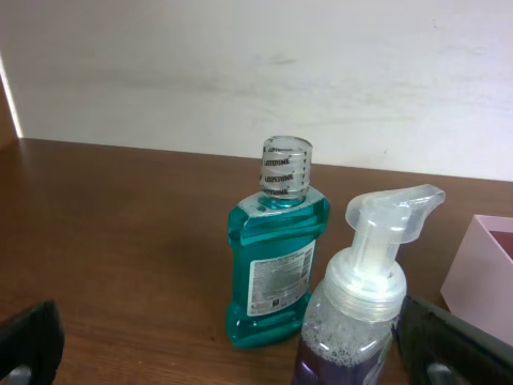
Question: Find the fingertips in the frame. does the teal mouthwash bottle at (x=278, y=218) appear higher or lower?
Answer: higher

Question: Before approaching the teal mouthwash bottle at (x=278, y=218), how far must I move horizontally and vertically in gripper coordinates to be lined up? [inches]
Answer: right by 1.2, then down by 1.6

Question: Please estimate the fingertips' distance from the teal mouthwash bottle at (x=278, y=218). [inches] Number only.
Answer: 5.3

